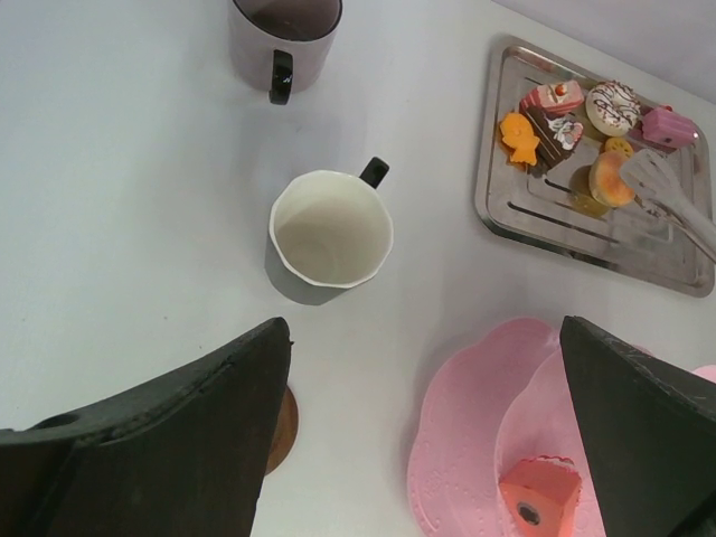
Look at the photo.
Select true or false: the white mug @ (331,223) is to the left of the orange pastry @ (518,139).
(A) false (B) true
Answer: B
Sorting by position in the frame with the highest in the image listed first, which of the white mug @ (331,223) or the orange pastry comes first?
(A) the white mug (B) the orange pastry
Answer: B
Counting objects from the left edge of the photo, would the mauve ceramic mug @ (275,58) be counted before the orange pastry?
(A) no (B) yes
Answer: B
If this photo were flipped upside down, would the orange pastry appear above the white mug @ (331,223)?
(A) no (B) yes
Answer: A
